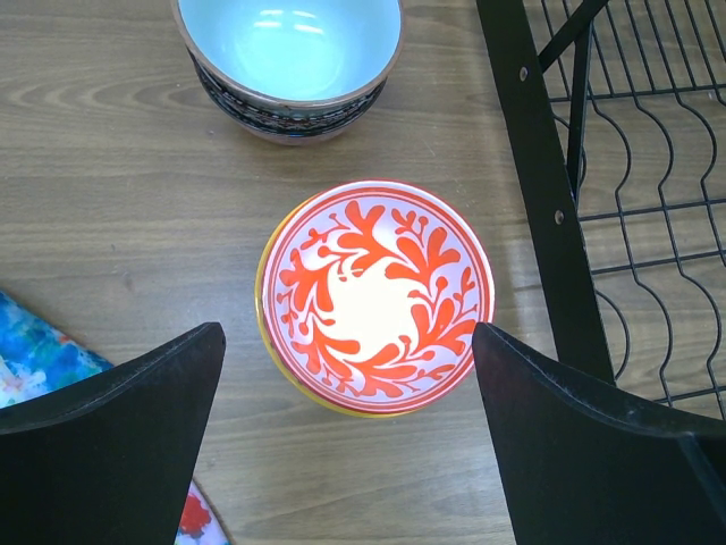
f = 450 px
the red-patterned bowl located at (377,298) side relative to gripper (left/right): right
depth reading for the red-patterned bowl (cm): 26
